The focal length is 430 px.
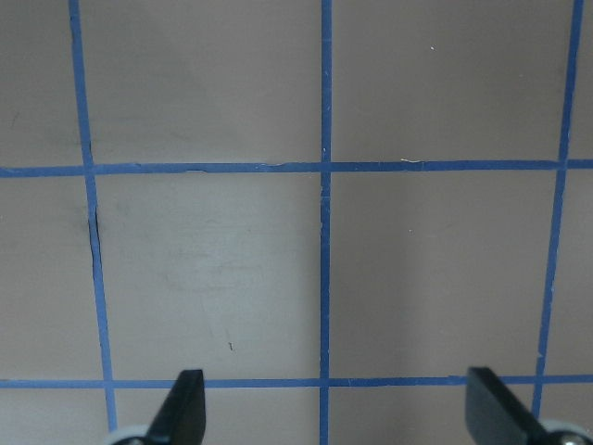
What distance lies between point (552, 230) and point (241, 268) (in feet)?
1.087

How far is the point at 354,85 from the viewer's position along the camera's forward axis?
424 millimetres

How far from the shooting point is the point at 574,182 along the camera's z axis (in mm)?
442

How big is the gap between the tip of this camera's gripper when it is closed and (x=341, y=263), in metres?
0.298

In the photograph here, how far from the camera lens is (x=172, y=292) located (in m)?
0.462

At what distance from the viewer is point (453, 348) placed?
0.474 metres

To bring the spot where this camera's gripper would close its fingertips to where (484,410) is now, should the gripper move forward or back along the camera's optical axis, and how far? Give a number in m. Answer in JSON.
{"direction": "back", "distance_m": 0.030}

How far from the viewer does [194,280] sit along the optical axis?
1.507 ft

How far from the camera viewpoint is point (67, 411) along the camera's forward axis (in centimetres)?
48.6

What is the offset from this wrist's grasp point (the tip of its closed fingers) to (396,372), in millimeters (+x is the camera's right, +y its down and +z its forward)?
(95, 109, 318)

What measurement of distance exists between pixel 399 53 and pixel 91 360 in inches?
18.16

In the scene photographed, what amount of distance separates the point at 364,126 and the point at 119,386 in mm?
390

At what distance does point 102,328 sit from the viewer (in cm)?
46.8

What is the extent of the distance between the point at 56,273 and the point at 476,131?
0.462 metres

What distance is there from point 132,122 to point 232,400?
31.9 centimetres

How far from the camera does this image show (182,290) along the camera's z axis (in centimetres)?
46.1

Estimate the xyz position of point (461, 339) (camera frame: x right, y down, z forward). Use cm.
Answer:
(17.8, 13.0, 47.2)

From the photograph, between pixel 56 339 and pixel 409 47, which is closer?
pixel 409 47

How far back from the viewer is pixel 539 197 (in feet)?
1.458

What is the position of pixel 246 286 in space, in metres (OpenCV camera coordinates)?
(-0.058, 0.070, 0.461)

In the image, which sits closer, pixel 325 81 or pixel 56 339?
pixel 325 81

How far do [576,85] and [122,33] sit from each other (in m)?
0.450

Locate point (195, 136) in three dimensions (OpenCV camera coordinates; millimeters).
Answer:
(-105, -86, 433)

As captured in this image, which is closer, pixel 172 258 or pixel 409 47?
pixel 409 47

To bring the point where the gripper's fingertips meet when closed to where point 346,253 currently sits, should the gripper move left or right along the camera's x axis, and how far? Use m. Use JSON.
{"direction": "right", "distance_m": 0.036}
